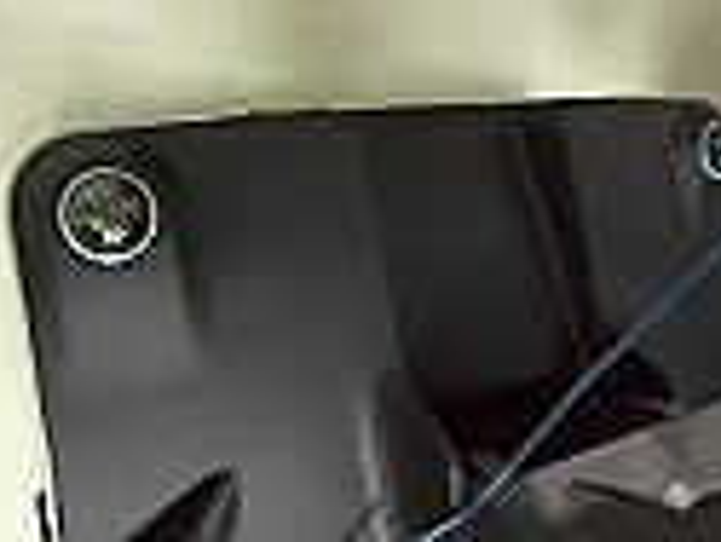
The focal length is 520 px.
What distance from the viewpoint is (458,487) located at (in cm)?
31.7

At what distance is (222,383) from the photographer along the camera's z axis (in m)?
0.32

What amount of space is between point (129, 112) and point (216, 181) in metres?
0.31

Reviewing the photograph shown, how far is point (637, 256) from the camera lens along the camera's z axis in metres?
0.48

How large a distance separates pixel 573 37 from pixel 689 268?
1.669 ft

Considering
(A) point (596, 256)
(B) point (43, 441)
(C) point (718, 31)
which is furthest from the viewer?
(C) point (718, 31)

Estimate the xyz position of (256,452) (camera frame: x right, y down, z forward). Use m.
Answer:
(-0.065, 0.113, 0.321)

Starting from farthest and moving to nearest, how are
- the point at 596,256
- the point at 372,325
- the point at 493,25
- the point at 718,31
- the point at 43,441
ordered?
the point at 718,31, the point at 493,25, the point at 596,256, the point at 372,325, the point at 43,441

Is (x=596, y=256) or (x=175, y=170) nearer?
(x=175, y=170)

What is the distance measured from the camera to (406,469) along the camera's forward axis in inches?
13.29

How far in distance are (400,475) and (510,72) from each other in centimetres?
66.1

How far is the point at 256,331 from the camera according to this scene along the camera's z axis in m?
0.33

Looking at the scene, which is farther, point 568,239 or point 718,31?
point 718,31

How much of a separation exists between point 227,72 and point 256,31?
0.06m

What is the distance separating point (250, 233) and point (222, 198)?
1.12 inches

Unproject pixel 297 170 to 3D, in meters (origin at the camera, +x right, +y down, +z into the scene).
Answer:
(-0.043, -0.068, 0.348)

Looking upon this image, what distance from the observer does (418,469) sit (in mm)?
332

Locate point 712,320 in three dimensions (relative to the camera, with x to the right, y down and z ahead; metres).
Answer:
(0.327, 0.046, 0.519)

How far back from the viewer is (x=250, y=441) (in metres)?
0.32

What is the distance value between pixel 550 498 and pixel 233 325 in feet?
0.68

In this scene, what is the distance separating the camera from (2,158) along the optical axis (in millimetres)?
511

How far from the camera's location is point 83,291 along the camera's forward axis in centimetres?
28.9

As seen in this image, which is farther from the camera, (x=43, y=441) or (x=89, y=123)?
(x=89, y=123)
